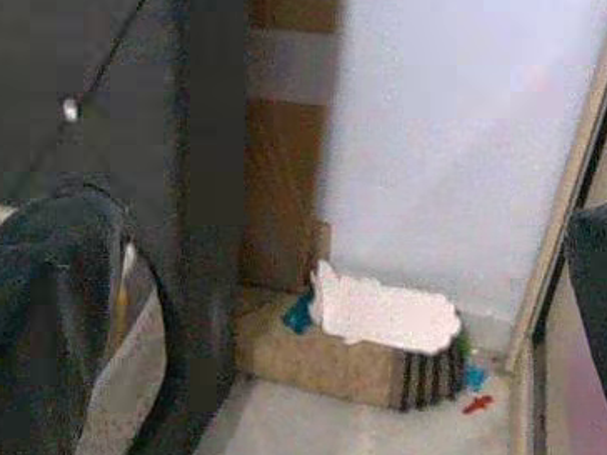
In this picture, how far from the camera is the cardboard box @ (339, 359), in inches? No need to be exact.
43 in from the camera.
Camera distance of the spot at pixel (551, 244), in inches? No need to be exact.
Depth: 42 in.
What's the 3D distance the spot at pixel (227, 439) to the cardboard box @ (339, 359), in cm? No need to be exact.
I get 21 cm.
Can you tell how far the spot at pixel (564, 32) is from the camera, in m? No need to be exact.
The depth is 0.92 m.
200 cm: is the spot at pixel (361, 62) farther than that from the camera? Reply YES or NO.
NO
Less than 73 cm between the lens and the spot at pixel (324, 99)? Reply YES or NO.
NO
